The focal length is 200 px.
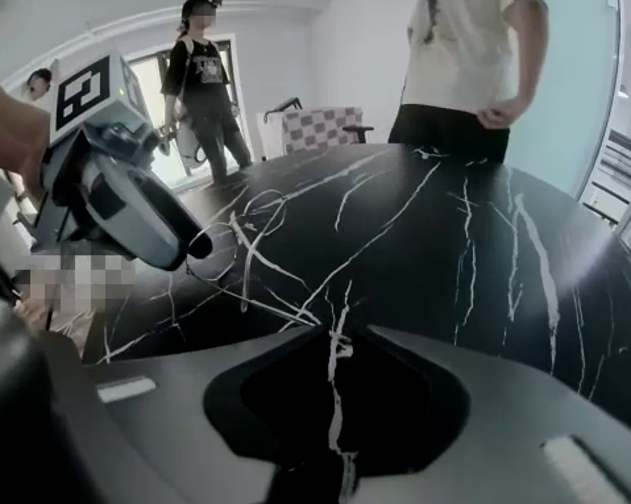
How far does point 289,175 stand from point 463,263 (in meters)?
0.331

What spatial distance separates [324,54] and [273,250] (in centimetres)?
303.0

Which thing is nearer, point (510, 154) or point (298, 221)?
point (298, 221)

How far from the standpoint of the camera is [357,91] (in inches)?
69.30

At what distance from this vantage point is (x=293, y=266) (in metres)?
0.188

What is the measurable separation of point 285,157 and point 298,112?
0.935 metres

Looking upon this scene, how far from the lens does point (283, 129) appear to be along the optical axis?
1159 mm

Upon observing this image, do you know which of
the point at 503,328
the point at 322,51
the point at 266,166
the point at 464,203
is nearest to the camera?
the point at 503,328

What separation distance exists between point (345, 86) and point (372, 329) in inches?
105.55

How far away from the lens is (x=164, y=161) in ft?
7.557

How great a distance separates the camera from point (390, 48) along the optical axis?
3.860ft

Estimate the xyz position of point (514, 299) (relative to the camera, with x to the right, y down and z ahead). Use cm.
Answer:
(16.3, 4.6, 11.7)

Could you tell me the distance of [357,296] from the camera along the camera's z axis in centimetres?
15.3

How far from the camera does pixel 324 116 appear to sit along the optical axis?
1.213m

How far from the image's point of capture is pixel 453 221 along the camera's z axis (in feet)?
0.663

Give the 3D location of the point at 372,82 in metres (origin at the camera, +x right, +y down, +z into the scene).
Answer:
(0.538, -1.746, 1.550)

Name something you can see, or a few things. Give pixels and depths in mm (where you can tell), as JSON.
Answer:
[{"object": "white shirt", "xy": [470, 28]}, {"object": "checkered chair", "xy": [322, 125], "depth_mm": 1247}]

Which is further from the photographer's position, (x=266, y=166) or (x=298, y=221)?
(x=266, y=166)
